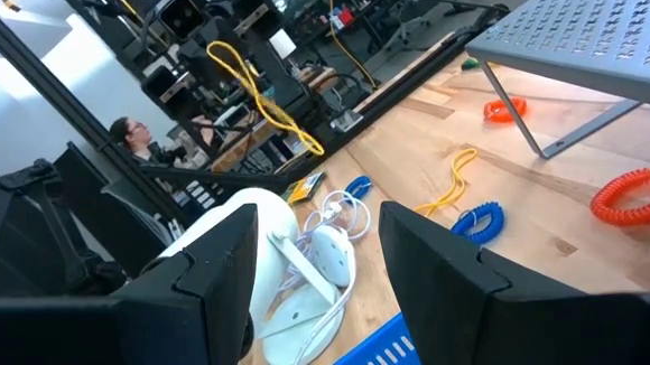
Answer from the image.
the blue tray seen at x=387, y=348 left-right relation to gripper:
right
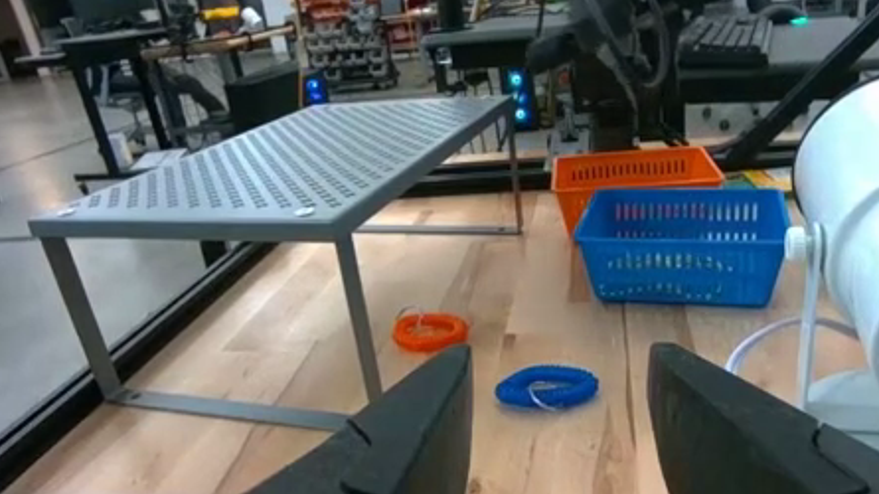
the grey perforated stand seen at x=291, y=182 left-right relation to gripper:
left
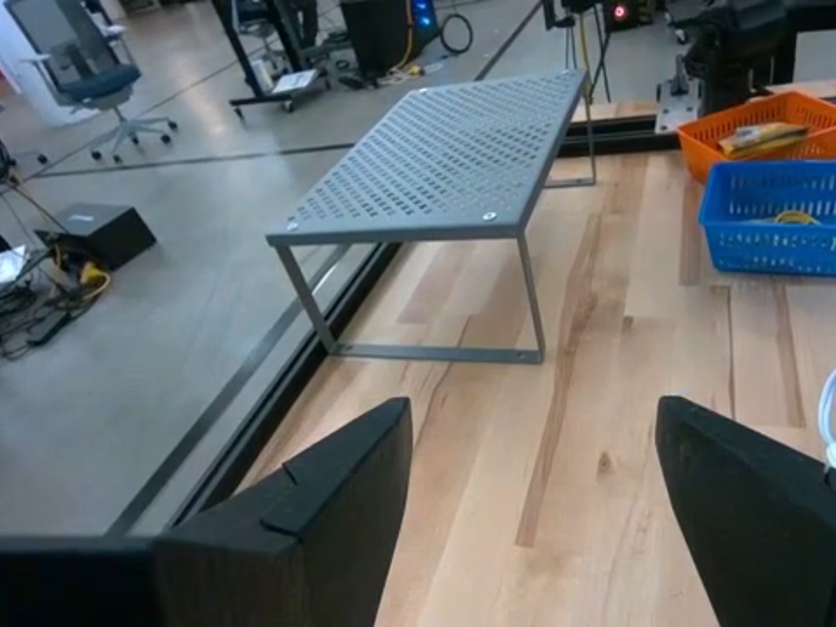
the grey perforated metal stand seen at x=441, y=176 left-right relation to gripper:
left
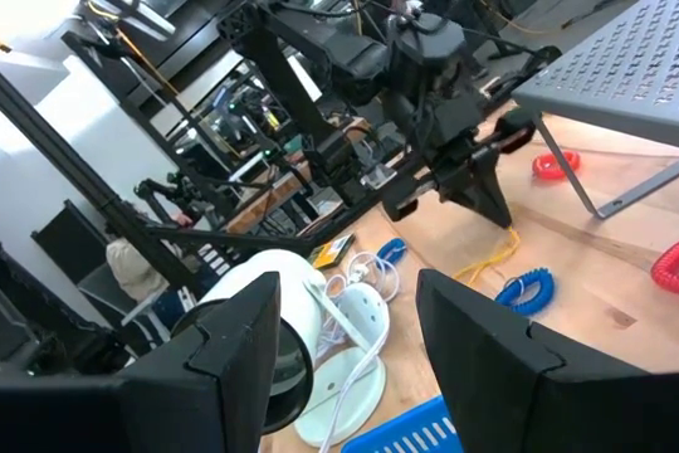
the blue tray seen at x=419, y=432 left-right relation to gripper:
right
